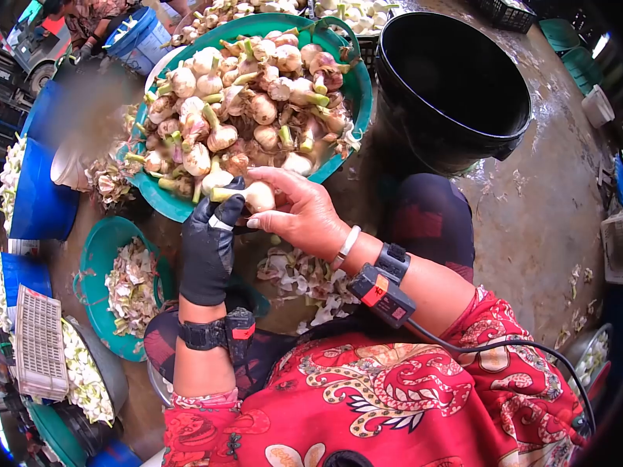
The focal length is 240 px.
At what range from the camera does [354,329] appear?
333mm

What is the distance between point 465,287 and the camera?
0.229 m

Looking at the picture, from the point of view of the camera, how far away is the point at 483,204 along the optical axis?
26.44 inches

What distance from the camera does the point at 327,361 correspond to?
0.253m

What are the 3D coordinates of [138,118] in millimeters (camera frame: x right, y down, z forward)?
(-446, -299, 446)

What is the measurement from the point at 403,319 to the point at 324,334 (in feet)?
0.556

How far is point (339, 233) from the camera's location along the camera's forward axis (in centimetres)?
25.3

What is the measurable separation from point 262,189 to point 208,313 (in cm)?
16.1

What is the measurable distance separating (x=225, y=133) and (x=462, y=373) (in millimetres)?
492

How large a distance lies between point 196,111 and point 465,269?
52.8 centimetres

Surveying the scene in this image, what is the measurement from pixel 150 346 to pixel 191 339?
0.170 meters

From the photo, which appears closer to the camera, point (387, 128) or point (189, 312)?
point (189, 312)

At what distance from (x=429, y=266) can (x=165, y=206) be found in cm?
45.1

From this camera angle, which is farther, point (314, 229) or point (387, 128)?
point (387, 128)

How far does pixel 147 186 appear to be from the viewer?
1.366ft

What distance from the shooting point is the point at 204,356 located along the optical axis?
0.244 m

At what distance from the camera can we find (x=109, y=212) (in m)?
0.858

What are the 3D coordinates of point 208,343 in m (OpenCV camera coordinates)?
(-0.121, 0.134, 0.247)

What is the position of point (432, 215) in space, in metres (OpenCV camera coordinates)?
(0.150, -0.021, 0.268)

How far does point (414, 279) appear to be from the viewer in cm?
23.7
